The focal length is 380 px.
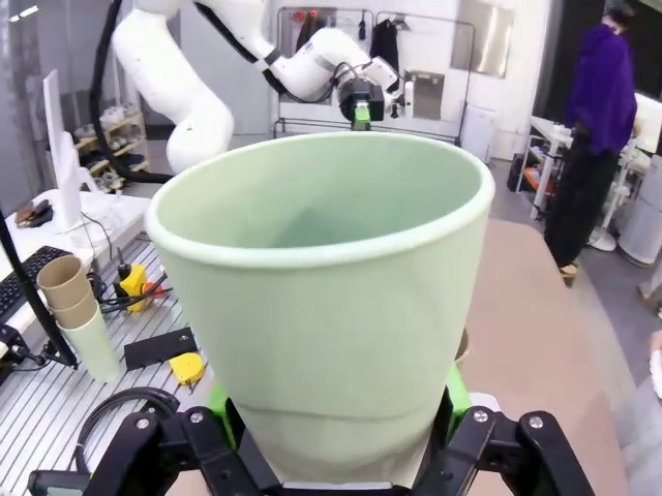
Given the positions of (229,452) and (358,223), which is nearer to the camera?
(229,452)

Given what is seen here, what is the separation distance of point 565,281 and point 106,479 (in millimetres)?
2514

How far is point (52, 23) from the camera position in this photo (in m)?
2.010

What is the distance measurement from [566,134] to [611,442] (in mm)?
2780

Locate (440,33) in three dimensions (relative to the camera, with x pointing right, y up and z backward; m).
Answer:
(1.064, 2.304, -3.276)

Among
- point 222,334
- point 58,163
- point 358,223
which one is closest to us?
point 222,334

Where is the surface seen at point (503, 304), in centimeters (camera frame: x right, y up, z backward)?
(30.1, -8.3, -62.9)

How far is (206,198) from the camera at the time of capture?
106mm

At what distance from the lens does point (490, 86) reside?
11.561ft

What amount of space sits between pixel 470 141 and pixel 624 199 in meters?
1.710

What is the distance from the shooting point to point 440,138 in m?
3.927

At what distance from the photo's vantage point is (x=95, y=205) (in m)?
1.020

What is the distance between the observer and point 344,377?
2.92 inches

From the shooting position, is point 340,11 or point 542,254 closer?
point 542,254

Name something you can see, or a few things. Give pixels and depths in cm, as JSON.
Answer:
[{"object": "held mint cup", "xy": [320, 288], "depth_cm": 6.0}]

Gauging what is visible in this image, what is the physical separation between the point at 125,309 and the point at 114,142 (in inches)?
103.93

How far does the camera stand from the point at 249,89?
12.464 ft

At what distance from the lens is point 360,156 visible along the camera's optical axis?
117 mm
